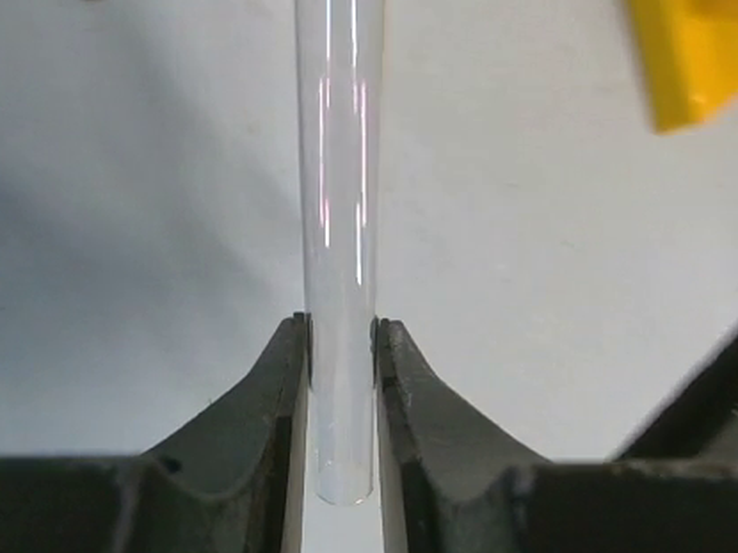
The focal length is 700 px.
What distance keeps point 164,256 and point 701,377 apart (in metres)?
0.230

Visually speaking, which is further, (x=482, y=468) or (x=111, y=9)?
(x=111, y=9)

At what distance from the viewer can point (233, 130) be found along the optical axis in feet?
0.539

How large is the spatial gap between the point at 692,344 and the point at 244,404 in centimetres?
22.9

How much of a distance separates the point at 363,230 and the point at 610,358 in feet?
0.504

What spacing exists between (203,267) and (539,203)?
0.341ft

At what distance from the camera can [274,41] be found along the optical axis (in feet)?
0.526

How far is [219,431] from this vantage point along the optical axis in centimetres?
8.7

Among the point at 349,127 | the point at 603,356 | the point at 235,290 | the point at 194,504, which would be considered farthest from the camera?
the point at 603,356

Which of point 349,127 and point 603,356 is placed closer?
point 349,127

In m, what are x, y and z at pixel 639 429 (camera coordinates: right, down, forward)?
(0.108, 0.061, 0.282)

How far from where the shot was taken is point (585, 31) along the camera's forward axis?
0.196 m

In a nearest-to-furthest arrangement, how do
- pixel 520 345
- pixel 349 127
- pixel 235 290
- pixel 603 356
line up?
pixel 349 127, pixel 235 290, pixel 520 345, pixel 603 356

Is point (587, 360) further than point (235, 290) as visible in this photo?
Yes

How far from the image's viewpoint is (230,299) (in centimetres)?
18.1

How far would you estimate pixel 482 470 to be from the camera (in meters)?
0.072

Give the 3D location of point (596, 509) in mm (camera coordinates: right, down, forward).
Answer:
(11, 11, 33)

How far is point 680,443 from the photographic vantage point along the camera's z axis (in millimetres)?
301

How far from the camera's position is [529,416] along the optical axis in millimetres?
250

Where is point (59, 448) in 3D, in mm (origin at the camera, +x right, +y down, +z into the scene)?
(-79, 44, 177)

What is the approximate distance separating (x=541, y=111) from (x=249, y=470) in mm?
158

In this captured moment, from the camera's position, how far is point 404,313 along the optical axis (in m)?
0.208

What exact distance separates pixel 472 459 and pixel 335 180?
6.8 centimetres
